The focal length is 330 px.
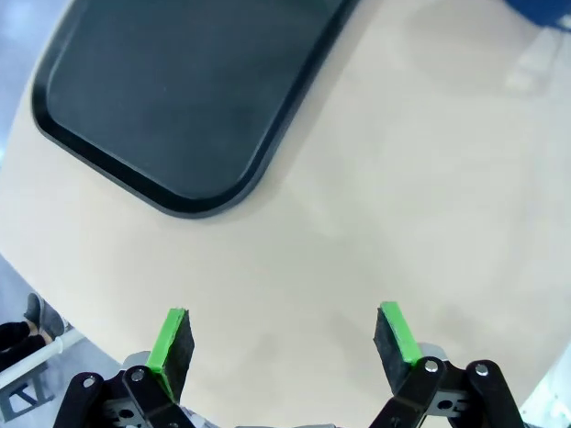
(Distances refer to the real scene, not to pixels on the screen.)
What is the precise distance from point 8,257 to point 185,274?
24.5 cm

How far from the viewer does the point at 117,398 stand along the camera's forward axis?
0.276ft

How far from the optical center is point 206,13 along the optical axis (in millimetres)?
229

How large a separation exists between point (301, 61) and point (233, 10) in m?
0.073

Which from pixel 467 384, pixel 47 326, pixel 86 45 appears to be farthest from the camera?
pixel 47 326

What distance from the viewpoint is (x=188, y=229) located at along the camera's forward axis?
24.6 cm

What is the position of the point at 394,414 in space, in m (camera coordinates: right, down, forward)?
(0.029, 0.054, 0.075)

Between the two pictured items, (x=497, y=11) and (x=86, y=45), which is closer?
(x=497, y=11)

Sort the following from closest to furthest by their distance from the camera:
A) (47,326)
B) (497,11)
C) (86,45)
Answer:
(497,11)
(86,45)
(47,326)

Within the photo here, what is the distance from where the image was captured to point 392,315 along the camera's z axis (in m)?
0.124

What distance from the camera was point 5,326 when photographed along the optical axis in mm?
1153

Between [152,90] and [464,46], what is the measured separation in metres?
0.246

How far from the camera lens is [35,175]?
270 millimetres

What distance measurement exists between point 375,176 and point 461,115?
80 millimetres

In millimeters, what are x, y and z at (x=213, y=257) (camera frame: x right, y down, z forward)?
(-54, 33, 245)

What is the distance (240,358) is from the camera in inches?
9.77

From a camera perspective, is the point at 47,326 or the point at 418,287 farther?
the point at 47,326

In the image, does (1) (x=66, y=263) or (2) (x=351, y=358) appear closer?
(2) (x=351, y=358)

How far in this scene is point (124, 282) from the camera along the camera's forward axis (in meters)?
0.259

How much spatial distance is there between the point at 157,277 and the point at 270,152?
137mm

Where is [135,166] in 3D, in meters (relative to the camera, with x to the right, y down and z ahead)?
(-0.120, -0.038, 0.246)

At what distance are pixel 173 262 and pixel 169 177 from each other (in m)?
0.066

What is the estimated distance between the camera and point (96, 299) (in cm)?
26.6
